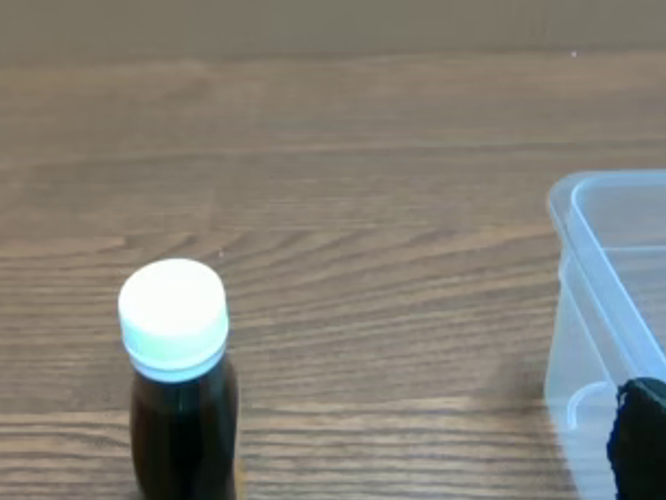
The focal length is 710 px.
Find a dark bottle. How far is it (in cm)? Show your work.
Location: (174, 323)
Edge pixels: (132, 408), (237, 398)
Apparent size = sqrt((237 - 132)**2 + (408 - 398)**2) = 105 px
Real size ~ 2.9 cm
Depth = focal length * real size / apparent size = 710 * 2.9 / 105 = 19.6 cm
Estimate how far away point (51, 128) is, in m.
0.519
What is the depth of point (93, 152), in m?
0.489
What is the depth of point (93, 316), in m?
0.348
